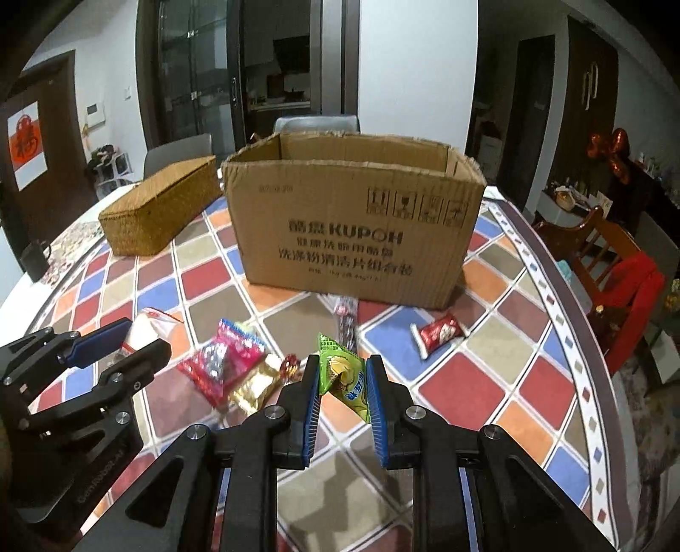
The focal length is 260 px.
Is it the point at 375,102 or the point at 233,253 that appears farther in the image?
the point at 375,102

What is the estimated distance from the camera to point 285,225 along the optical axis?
233 millimetres

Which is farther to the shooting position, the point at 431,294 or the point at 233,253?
the point at 233,253

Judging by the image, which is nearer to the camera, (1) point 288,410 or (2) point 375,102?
(1) point 288,410

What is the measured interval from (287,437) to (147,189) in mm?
528

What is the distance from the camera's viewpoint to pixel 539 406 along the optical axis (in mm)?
186

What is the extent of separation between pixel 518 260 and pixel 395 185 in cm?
29.8

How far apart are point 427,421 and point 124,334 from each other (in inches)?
7.10

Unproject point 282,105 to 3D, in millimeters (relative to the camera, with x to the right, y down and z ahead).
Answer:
(-788, -2408, 2695)

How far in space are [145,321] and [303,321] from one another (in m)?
0.159

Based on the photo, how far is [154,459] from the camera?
14.7 centimetres

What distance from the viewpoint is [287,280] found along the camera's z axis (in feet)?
0.936

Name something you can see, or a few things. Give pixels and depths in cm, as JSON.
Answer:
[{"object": "gold packet", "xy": [254, 384], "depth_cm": 20.5}, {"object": "green snack packet", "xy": [344, 374], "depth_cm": 10.5}, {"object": "small red packet", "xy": [437, 333], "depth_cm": 23.5}, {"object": "pink packet", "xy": [225, 361], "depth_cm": 20.6}]

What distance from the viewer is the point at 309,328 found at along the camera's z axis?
261mm

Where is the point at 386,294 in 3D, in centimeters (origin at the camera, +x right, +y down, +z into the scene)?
(4.4, 0.3, 27.3)

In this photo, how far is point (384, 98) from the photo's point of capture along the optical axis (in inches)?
41.47

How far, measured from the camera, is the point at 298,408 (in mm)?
78

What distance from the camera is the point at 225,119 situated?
136.1 centimetres
